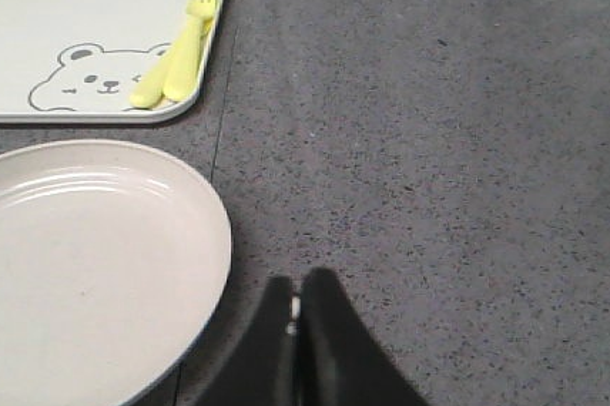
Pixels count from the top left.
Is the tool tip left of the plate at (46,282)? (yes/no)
no
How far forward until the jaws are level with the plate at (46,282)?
230 mm or so.
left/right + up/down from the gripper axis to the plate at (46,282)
It's 140 mm to the left and 138 mm down.
